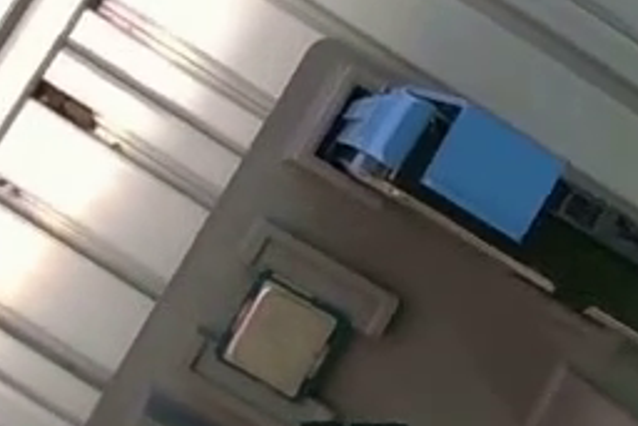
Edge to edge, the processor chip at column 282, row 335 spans 1.4 in.
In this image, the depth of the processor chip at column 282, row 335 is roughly 13.9 in.
